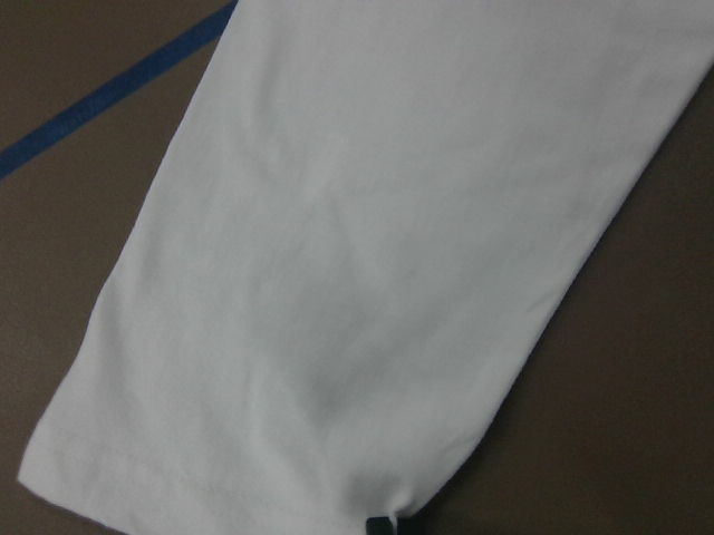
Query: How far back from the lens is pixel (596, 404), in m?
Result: 0.159 m
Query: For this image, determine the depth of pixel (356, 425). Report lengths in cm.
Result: 16.0 cm
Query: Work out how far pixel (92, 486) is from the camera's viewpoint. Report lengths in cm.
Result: 16.7 cm
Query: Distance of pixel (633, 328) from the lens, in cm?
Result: 16.3 cm
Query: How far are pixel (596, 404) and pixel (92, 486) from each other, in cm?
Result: 16.2 cm
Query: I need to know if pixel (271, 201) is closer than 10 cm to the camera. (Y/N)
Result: N
